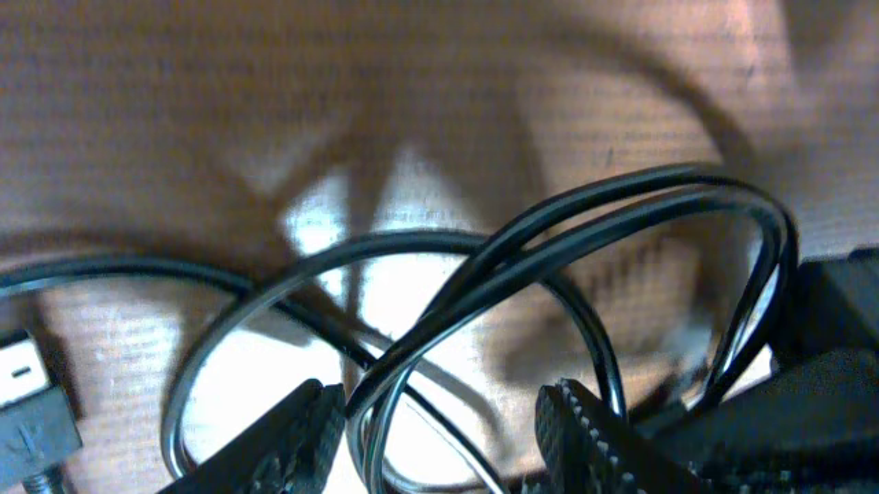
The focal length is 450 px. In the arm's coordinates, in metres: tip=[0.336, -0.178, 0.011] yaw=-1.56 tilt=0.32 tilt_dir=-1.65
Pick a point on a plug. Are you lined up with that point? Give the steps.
Plug: pixel (41, 439)
Going straight down, the gripper lands at: (412, 342)
Gap right in the image ≈ -0.079 m
Gap up in the image ≈ -0.003 m
Image right, in the arm's axes = (cos(yaw), sin(yaw)) = (cos(-1.56), sin(-1.56)) = (0.011, -1.000)
Image up, in the arm's axes = (-sin(yaw), cos(yaw)) = (1.000, 0.011)
Move = gap right × image right + gap up × image up = -0.079 × (0.011, -1.000) + (-0.003) × (1.000, 0.011) = (-0.004, 0.079) m
New position = tip + move = (0.336, -0.178) + (-0.004, 0.079) = (0.332, -0.099) m
Length of the move = √((-0.004)² + 0.079²) = 0.079 m
Lined up (within 0.02 m)? 0.079 ≥ 0.02, so no
